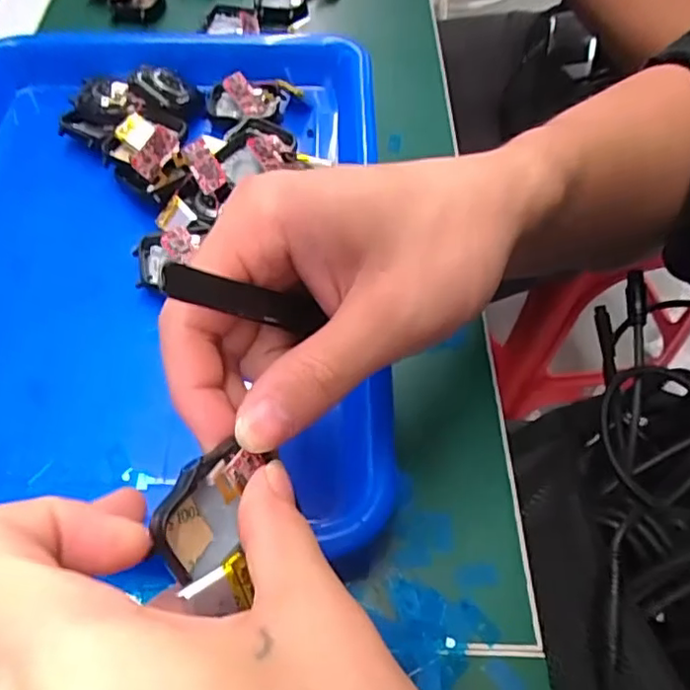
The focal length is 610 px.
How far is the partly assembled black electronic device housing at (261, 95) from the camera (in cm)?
38.0
